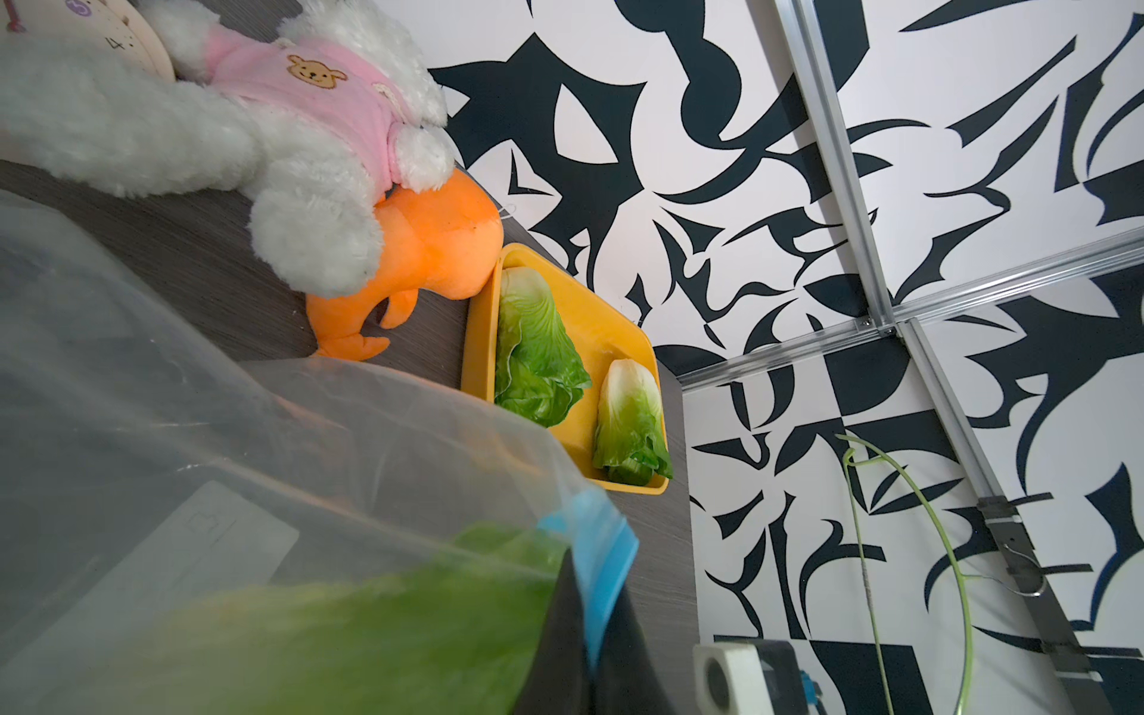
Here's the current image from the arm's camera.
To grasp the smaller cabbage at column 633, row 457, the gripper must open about 9.2cm.
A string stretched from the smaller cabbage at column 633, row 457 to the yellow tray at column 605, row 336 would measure 19.5cm.
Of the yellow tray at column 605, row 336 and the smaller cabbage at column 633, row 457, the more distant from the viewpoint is the yellow tray.
